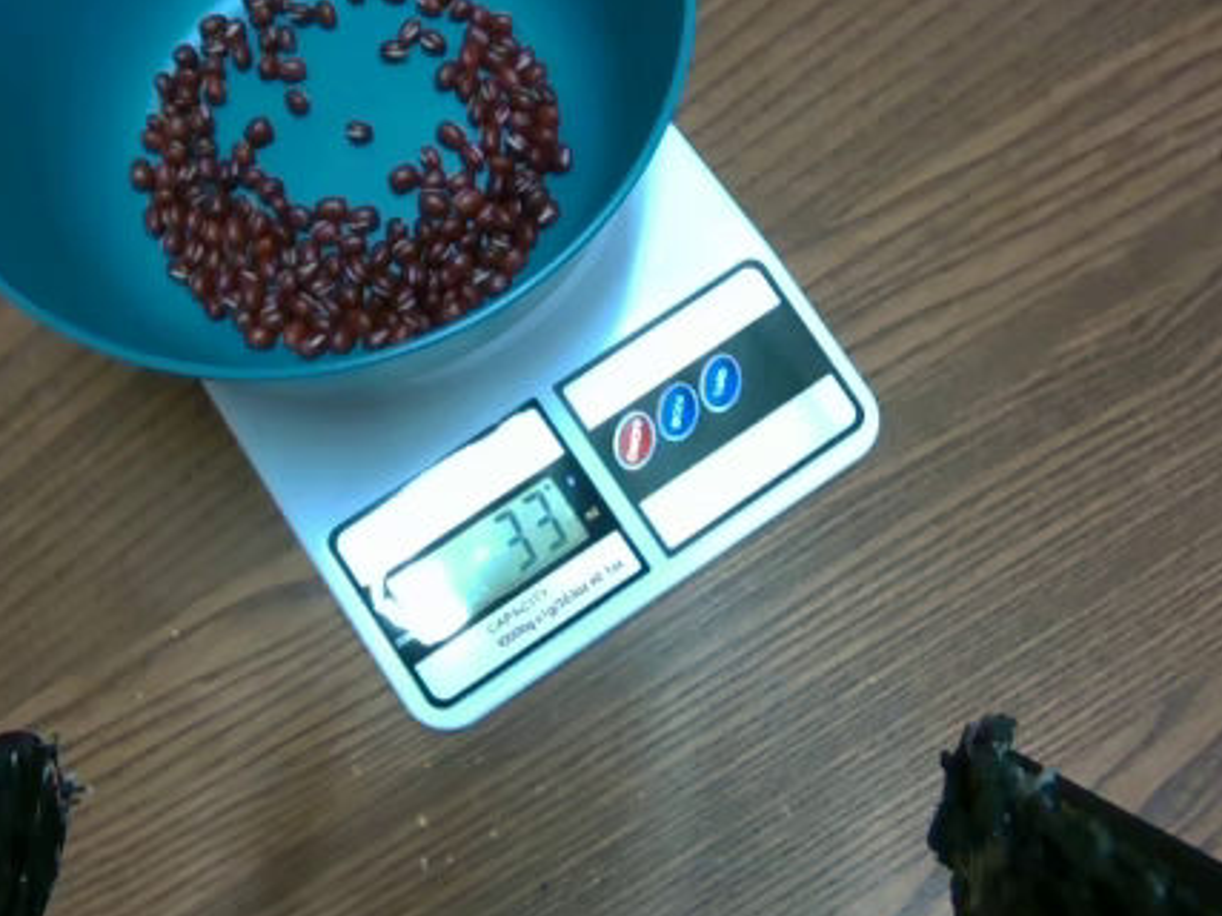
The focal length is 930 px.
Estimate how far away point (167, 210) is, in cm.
24.2
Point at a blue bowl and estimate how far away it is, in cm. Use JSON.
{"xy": [32, 30], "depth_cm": 22.2}
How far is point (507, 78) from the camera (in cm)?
24.5
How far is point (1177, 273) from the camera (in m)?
0.276
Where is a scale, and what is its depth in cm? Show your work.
Pixel: (516, 485)
Edges: (319, 567), (783, 267)
Apparent span = √((783 - 319)² + (567 - 267)²) = 553 px
Actual span ≈ 15.1 cm
Depth = focal length · actual span / apparent span = 930 · 15.1 / 553 = 25.4 cm
